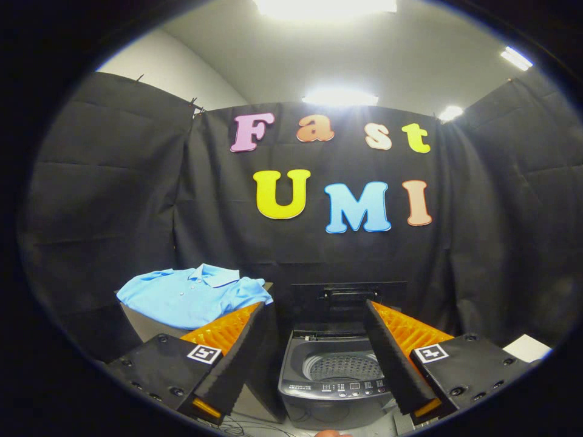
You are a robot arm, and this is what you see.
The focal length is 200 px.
the folded light-blue polo shirt at [194, 296] z distance from camera	15 in.
the spot at [410, 145] z-depth	40 in.
foreground pick, the spot at [305, 291] vs the spot at [308, 130]	The spot at [305, 291].
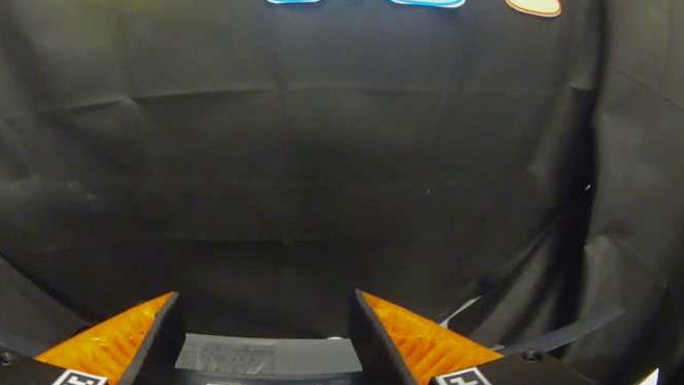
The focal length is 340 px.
the spot at [437, 156] z distance from camera	27 in.
the spot at [487, 180] z-depth	29 in.
foreground pick, the spot at [104, 87] vs the spot at [486, 314]	The spot at [104, 87].
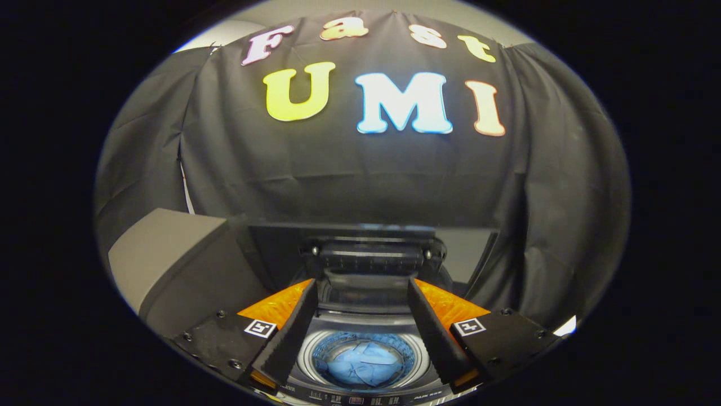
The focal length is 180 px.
the spot at [226, 184] z distance from camera	27 in.
the dark lid at [371, 256] z-depth	9 in.
foreground pick, the spot at [499, 251] vs the spot at [226, 226]	The spot at [226, 226].
